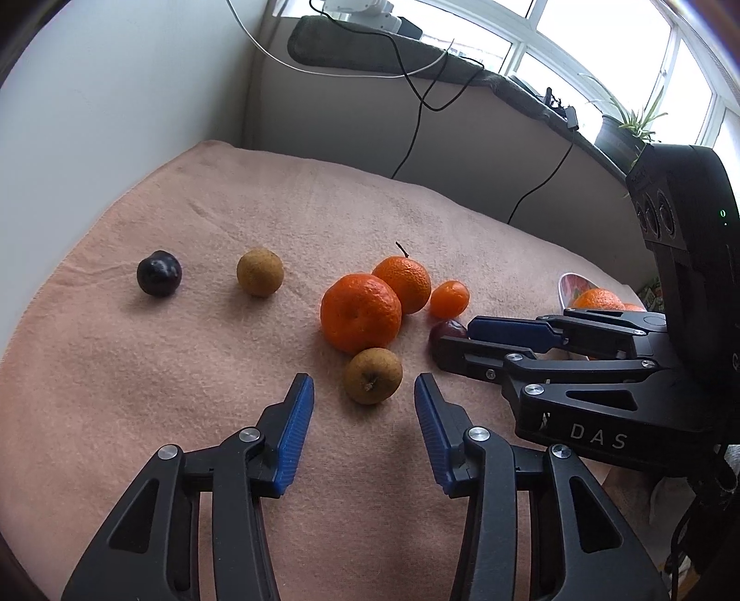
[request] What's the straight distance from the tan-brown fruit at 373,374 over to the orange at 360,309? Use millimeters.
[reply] Roughly 30 millimeters.
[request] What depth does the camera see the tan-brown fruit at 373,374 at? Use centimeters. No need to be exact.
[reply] Estimated at 12 centimeters.
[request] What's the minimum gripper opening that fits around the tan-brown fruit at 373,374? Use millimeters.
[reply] roughly 28 millimeters
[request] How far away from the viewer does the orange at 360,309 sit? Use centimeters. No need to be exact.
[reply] About 13 centimeters from the camera.
